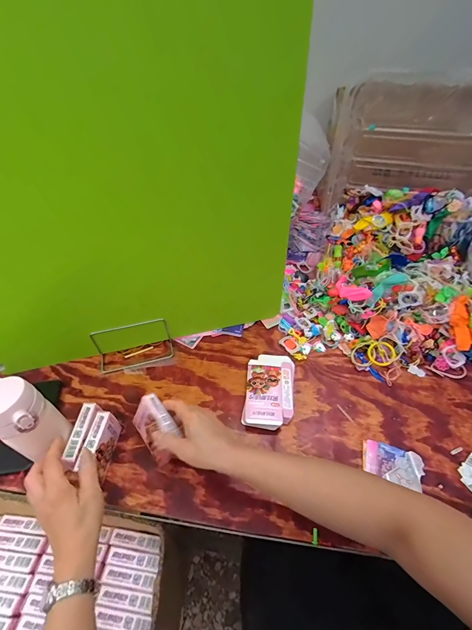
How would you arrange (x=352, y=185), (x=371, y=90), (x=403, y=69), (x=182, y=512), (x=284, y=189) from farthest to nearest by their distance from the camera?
(x=352, y=185), (x=371, y=90), (x=403, y=69), (x=284, y=189), (x=182, y=512)

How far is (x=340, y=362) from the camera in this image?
2.004ft

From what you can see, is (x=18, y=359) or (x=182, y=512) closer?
(x=182, y=512)

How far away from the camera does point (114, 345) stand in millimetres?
639

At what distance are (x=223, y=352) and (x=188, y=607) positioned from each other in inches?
29.74

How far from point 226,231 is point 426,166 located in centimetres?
56.0

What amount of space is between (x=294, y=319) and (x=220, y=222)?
0.888 ft

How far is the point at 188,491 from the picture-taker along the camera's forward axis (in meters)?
0.454

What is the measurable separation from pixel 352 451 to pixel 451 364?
0.947 feet

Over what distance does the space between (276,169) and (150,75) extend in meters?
0.275

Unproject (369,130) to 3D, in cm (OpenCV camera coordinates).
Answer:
(32.6, -45.1, 71.7)

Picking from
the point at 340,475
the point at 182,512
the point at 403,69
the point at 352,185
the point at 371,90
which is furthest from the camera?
the point at 352,185

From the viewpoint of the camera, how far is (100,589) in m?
0.414

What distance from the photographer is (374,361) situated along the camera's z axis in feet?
1.960

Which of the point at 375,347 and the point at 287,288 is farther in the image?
the point at 287,288

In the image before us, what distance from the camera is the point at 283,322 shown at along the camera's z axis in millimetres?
679

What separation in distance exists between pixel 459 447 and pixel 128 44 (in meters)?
0.854

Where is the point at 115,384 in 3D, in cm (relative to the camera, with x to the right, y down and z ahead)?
(-24.0, 13.9, 58.5)

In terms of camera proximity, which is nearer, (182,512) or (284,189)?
(182,512)

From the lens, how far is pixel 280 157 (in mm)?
463

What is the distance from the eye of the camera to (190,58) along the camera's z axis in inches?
17.96

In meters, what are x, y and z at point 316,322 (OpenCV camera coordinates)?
(0.189, 0.017, 0.684)

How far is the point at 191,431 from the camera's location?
1.330 feet
